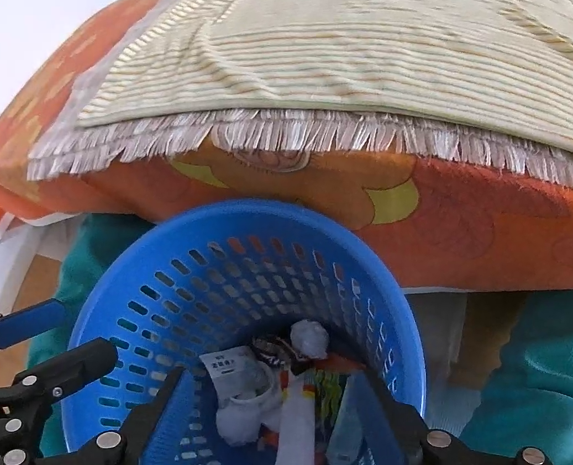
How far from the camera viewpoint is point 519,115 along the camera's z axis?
0.496 feet

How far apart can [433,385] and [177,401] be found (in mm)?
360

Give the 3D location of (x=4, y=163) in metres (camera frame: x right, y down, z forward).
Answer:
(-0.400, -0.120, 0.358)

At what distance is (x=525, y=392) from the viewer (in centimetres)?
18.8

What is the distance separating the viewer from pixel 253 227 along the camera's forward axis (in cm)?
24.5

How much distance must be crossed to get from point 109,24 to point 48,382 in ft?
2.313

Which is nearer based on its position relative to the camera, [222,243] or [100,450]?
[100,450]

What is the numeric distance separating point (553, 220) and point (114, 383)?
13.47 inches

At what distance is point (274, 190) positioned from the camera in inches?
8.71

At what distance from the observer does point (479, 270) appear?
0.760 ft

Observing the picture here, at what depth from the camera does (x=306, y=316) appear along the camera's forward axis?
37.9cm

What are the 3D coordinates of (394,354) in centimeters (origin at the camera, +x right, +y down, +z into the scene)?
(6.2, 6.7, 17.7)

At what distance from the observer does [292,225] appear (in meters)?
0.225

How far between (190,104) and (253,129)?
0.195 feet

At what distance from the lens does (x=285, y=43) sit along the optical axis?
0.232m

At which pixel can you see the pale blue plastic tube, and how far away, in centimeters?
(345, 429), 31.5 centimeters

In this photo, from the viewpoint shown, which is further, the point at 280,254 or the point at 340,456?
the point at 340,456

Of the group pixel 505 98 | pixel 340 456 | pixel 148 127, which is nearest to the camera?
pixel 505 98
